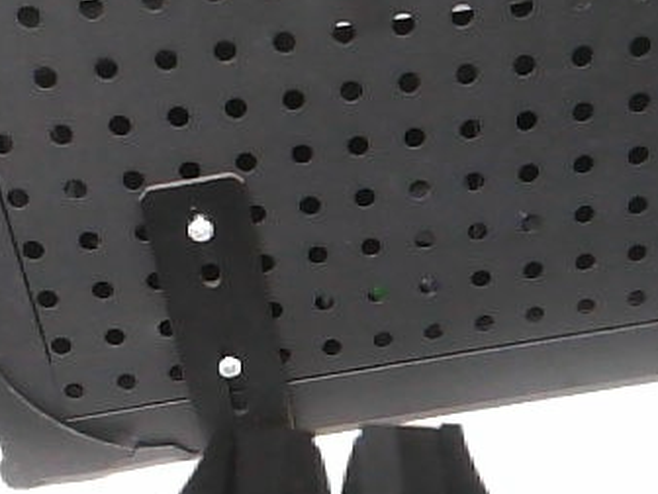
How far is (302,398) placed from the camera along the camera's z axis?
30.5 cm

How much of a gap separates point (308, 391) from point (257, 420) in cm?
1.8

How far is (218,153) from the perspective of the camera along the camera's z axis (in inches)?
10.55

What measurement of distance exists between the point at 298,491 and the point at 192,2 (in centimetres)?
18.0

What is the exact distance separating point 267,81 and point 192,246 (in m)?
0.052

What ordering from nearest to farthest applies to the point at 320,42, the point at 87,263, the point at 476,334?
the point at 320,42, the point at 87,263, the point at 476,334

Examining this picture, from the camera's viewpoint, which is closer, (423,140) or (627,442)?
(423,140)

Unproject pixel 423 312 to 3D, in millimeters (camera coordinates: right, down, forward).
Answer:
(29, 20, 295)

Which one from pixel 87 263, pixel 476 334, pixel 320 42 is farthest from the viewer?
pixel 476 334

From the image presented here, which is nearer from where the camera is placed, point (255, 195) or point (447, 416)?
point (255, 195)

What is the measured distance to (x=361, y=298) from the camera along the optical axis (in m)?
0.291

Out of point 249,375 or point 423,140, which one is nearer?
point 423,140

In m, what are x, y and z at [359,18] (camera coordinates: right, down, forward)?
(0.008, -0.060, 0.256)

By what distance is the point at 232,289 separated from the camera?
282 millimetres

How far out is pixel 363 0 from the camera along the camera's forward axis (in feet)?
0.833

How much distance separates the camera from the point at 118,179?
0.268 metres

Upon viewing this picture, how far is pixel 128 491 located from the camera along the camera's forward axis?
12.11 inches

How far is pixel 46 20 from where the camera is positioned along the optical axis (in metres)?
0.248

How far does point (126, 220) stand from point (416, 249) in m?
0.084

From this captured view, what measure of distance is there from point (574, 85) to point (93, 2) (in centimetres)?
13.1

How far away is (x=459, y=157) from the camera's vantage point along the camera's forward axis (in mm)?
274

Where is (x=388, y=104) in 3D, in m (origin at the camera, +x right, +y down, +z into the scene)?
(0.016, -0.039, 0.266)

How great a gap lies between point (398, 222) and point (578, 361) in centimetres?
7.8
